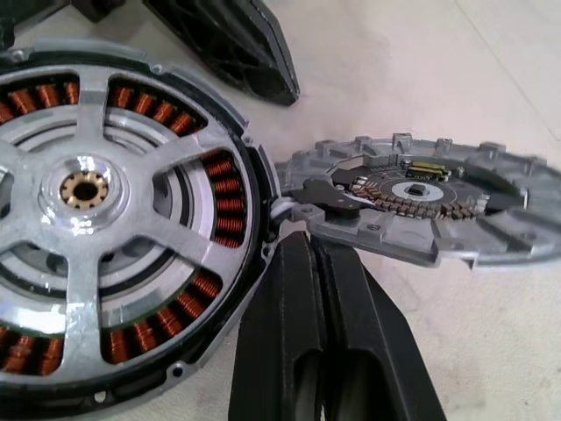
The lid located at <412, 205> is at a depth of 3.7 inches.
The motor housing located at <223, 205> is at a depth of 3.8 inches.
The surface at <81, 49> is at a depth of 3.7 inches.
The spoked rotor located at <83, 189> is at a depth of 3.3 inches.
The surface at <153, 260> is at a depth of 3.5 inches.
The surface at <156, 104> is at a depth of 3.9 inches.
